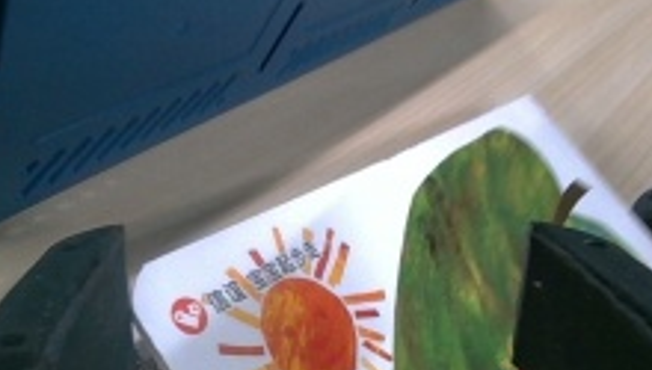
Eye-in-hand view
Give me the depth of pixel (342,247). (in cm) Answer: Approx. 16.1 cm.
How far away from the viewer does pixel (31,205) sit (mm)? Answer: Approx. 134 mm.
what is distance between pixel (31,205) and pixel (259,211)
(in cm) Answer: Approx. 5.7 cm.
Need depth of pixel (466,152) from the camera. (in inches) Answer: Approx. 8.1 in.
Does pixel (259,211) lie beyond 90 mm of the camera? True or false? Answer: True.
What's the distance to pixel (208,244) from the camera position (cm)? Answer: Approx. 13.6 cm.
